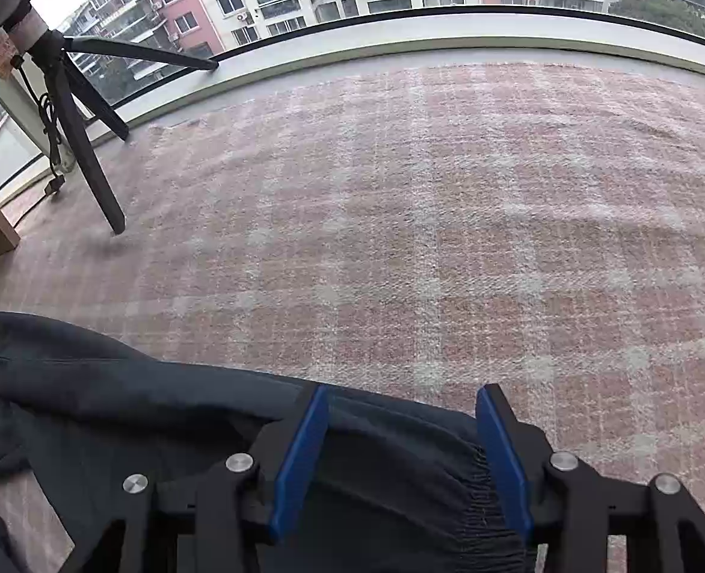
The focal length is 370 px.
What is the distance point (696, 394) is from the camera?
10.6cm

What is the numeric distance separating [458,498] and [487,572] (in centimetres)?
3.4

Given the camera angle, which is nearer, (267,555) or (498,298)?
(267,555)

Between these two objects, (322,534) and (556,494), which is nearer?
(556,494)

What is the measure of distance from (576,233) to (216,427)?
0.19 meters

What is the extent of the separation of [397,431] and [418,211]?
0.11 meters

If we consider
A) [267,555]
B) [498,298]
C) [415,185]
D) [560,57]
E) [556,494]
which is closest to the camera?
[556,494]

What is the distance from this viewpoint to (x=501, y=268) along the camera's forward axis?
16.2cm

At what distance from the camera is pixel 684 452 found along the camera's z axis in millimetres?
98

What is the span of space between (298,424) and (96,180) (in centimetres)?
27.1

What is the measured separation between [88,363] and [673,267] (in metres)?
0.33

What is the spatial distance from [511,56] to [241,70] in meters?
0.24

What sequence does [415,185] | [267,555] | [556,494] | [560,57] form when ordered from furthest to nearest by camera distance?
[560,57]
[415,185]
[267,555]
[556,494]

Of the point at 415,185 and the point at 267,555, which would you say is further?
the point at 415,185

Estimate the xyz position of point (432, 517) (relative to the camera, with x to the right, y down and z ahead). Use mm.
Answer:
(27, 86, 116)

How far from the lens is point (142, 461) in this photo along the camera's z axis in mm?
158

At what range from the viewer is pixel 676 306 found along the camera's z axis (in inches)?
4.98

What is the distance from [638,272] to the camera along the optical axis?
140mm

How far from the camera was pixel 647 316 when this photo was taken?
130mm

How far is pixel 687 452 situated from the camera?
0.320 ft

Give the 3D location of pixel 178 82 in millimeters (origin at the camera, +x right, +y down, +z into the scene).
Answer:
(-196, -220, 326)

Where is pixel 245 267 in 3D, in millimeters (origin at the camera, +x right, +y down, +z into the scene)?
(-61, -11, 203)

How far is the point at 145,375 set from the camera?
0.16 meters
